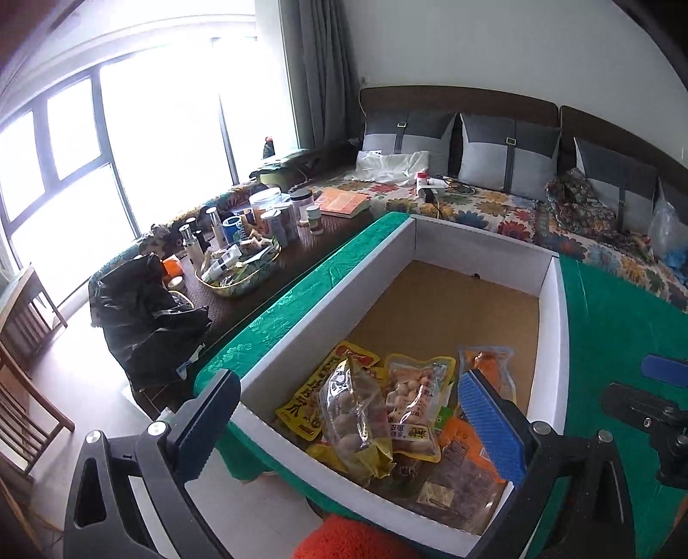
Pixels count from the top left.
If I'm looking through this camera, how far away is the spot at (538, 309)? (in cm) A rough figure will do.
41
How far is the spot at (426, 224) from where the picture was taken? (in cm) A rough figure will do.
51
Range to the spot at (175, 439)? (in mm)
58
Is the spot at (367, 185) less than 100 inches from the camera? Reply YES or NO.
YES
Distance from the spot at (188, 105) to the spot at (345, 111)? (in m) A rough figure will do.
1.83
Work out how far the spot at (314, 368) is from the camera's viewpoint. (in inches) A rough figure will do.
14
